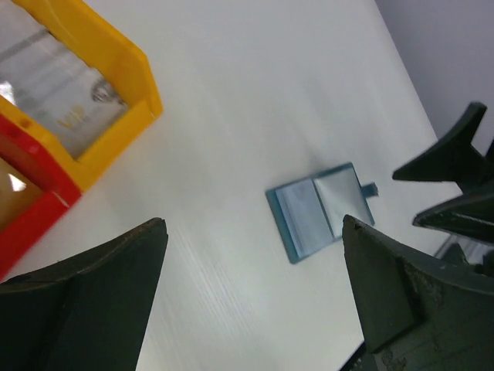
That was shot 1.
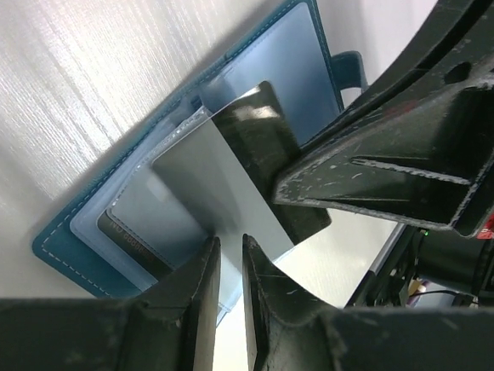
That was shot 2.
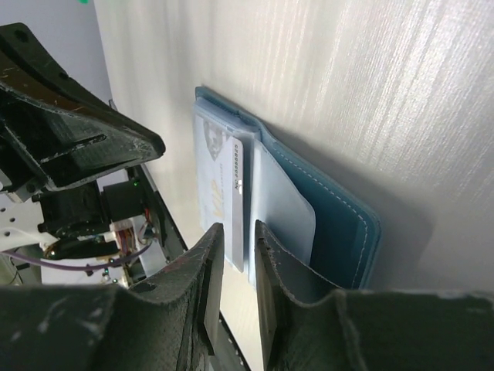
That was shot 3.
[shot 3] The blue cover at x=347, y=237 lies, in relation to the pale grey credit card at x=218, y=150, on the right side of it in the image.
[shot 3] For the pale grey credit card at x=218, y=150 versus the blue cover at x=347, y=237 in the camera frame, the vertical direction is up.
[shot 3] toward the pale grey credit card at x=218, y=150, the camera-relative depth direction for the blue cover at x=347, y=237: farther
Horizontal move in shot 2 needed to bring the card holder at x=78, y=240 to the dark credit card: right.
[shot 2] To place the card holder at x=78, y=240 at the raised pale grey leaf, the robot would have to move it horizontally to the right in the image.
